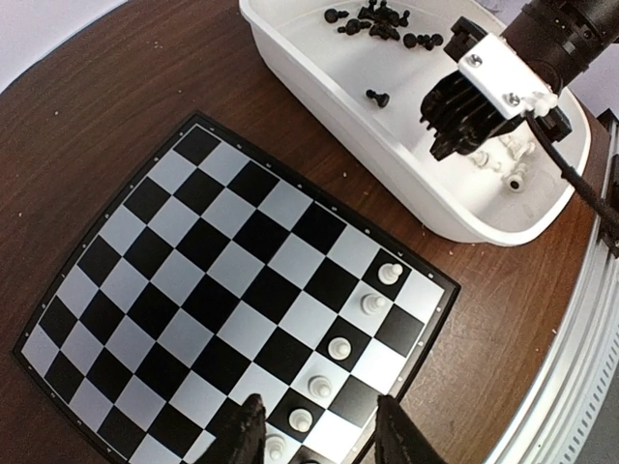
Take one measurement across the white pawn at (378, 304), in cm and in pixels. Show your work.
True size: about 1.9 cm
Edges: (362, 304), (387, 304)
Size in pixels = 387 - 362 = 25 px
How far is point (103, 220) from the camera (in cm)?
22.7
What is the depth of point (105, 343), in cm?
20.1
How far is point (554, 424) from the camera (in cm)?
24.0
